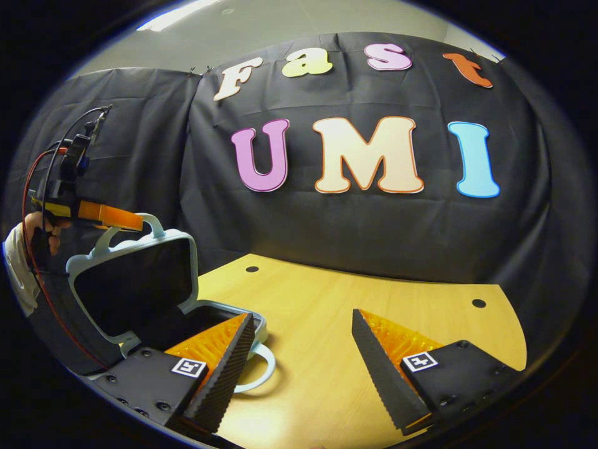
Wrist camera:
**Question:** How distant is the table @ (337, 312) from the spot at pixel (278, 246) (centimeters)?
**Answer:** 44.9 cm

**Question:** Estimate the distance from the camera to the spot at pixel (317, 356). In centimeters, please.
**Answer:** 35.9 cm

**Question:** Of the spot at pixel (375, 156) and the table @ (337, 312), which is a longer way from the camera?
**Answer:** The spot at pixel (375, 156)

